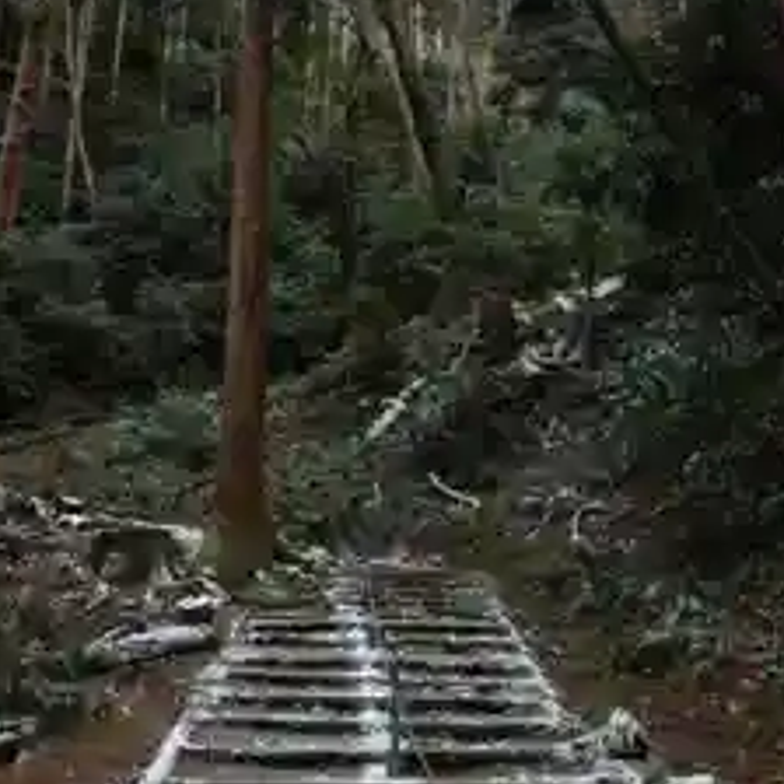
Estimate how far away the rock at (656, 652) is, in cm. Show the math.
Edge pixels: (626, 671), (680, 639)
True span ≈ 29.9 cm
Span in the image = sqrt((680 - 626)^2 + (671 - 639)^2) = 63 px
Focal length ≈ 1430 px
Depth = focal length * true span / span in the image = 1430 * 29.9 / 63 = 678.7 cm
